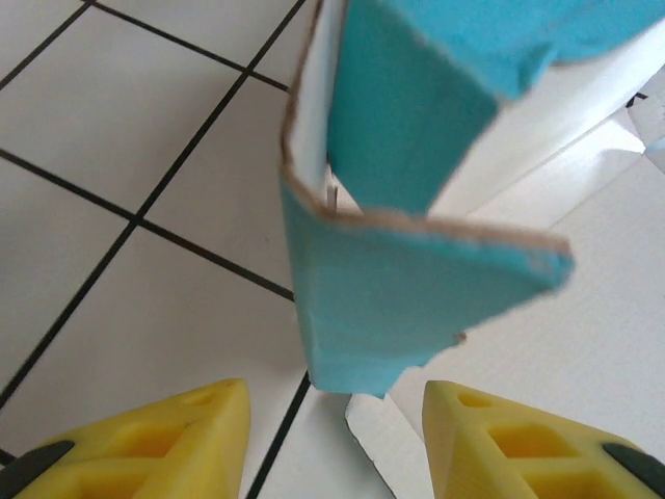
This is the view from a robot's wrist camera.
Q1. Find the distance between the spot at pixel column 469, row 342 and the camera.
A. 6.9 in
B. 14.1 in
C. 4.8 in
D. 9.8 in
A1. A

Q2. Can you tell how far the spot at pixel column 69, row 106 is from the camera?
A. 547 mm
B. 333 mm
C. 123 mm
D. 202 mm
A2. D

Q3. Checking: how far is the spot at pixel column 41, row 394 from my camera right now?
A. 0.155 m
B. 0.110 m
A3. A

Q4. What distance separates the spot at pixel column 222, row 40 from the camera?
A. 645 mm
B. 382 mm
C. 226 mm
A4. C

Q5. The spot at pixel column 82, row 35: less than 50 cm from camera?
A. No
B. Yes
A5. B

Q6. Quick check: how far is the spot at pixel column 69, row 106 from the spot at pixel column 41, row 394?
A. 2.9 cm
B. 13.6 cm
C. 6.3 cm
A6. B

